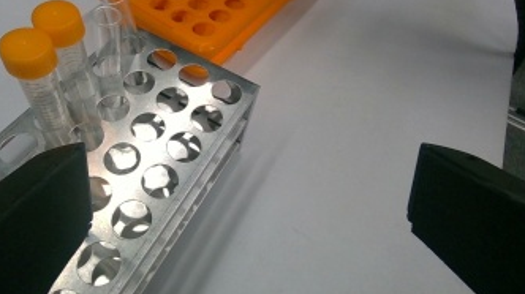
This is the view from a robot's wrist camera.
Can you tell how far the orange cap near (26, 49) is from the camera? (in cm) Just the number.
14.0
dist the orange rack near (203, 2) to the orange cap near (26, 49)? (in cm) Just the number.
18.7
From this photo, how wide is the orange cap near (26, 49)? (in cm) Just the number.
2.0
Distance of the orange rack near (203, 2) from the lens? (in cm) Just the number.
29.6
